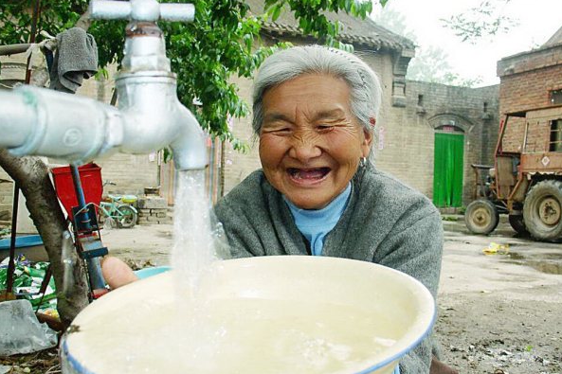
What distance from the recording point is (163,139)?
76 centimetres

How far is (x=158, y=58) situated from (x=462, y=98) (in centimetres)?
1496

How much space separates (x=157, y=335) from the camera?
0.94 m

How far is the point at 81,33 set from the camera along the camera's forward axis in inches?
98.9

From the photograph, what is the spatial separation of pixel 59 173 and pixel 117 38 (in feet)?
5.53

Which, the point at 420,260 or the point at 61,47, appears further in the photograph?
the point at 61,47

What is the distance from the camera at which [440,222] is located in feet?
5.07

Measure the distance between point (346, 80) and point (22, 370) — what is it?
7.16ft

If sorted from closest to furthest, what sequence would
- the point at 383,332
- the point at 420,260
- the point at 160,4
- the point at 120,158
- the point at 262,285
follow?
1. the point at 160,4
2. the point at 383,332
3. the point at 262,285
4. the point at 420,260
5. the point at 120,158

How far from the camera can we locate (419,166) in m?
14.2

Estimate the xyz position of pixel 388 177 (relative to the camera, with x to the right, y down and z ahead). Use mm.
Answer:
(348, -31, 1715)

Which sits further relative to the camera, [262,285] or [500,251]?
[500,251]

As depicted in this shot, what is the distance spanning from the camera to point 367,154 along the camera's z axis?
5.65 ft

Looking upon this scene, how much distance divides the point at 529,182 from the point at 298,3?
743cm

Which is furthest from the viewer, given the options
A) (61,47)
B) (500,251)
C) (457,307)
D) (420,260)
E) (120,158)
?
(120,158)

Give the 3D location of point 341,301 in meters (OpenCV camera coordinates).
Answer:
(0.13, 0.24, 1.13)

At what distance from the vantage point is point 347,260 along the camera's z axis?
1125 mm

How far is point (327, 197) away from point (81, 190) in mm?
1589

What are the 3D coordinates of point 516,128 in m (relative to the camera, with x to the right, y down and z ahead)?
(5.87, -1.47, 13.18)

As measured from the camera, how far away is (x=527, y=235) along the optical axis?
986 centimetres

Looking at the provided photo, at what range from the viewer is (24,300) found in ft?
8.99

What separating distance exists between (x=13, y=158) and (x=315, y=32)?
2137mm
